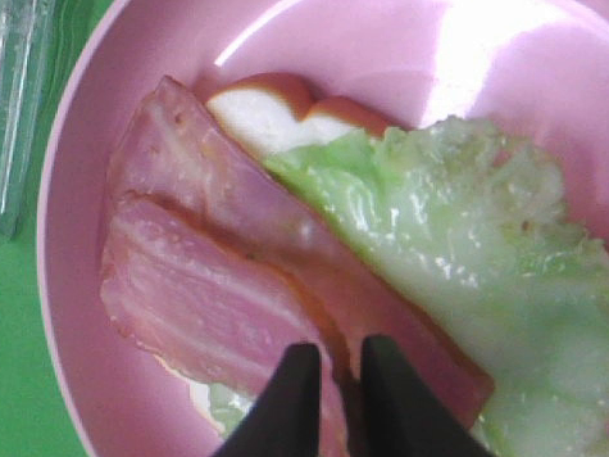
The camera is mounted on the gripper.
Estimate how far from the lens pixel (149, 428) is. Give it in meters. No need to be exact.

0.21 meters

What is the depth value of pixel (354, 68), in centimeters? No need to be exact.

17 centimeters

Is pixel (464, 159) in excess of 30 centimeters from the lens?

no

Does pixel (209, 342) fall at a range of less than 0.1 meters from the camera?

no

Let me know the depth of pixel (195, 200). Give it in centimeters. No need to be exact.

17 centimeters

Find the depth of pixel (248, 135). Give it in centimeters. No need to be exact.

17 centimeters

